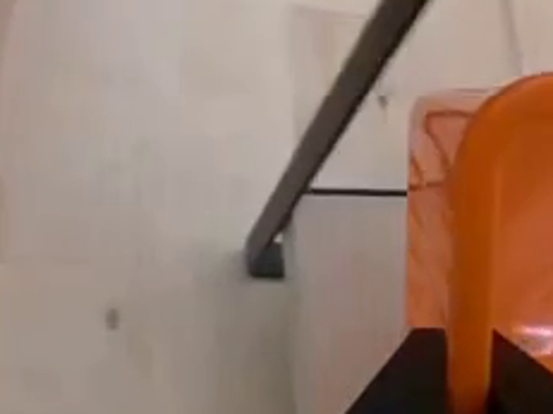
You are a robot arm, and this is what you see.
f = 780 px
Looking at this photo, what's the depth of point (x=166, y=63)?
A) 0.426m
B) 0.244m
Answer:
B
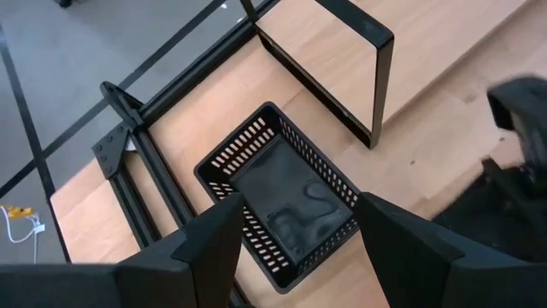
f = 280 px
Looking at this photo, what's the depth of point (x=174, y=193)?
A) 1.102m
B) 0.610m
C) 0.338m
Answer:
C
